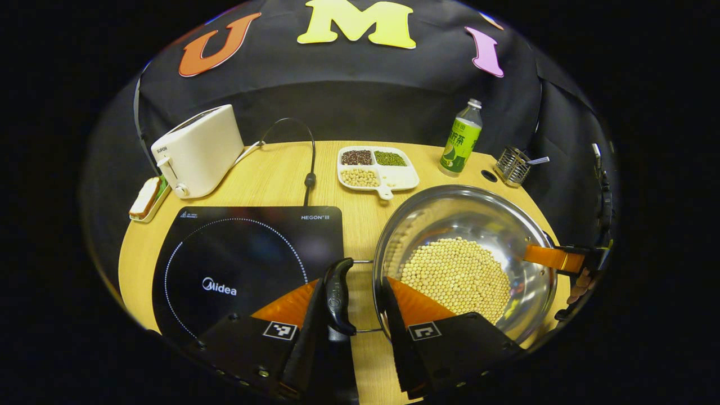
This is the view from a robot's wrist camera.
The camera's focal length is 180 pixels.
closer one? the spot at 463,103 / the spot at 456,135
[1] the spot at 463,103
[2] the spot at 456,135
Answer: 2
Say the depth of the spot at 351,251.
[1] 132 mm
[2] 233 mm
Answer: 2
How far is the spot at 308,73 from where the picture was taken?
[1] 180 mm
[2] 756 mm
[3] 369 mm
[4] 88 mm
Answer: 3
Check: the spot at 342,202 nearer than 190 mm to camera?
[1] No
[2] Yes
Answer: 1
